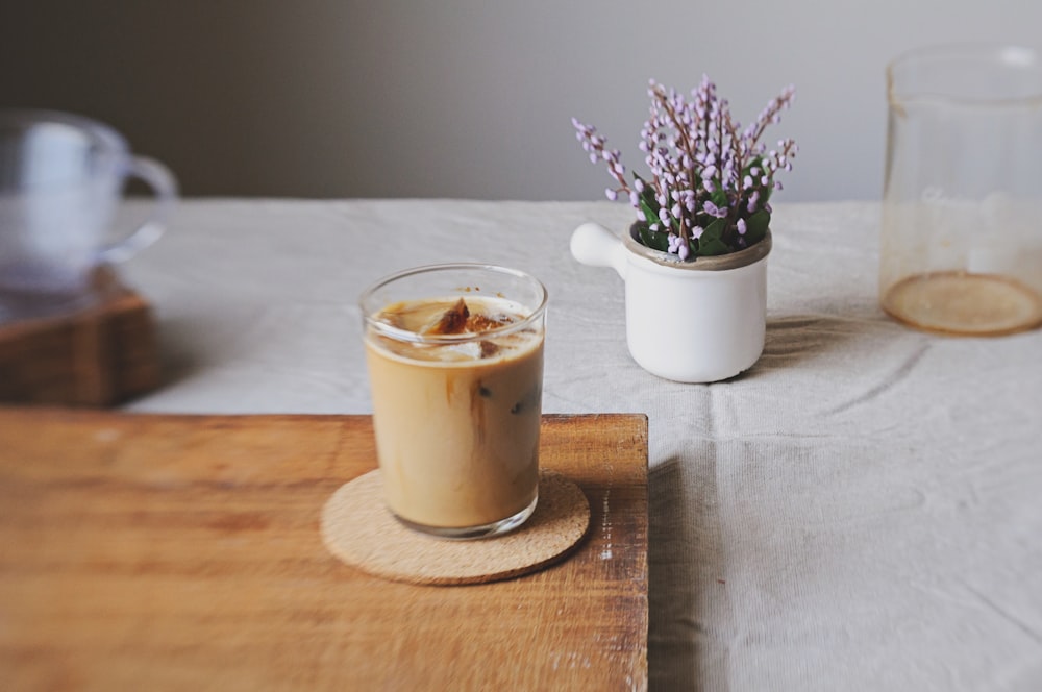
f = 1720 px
**How wide must the gripper open to fit around the potted plant? Give it in mm. Roughly is fine. Digits only.**
98

**Ranking the round cork coaster and the white ceramic pot by distance from the camera, which comes out farther?**
white ceramic pot

**How far do you reckon the round cork coaster located at 449,558 is from the clear glass cup located at 457,395? Give it in mm. Roughly is fine. Digits only.**
69

**Please compare the clear glass cup located at 457,395 and the potted plant and say which is nearer to the camera.**
clear glass cup

**wondering how long the round cork coaster is
Give it in mm. Roughly is fine. Digits only.**
110

**How long is the potted plant please? Give it in mm. Roughly is fine. Digits only.**
155

**Planning a pinch grasp: is the clear glass cup located at 457,395 narrower than the 100 millimeters finger gap?**
Yes

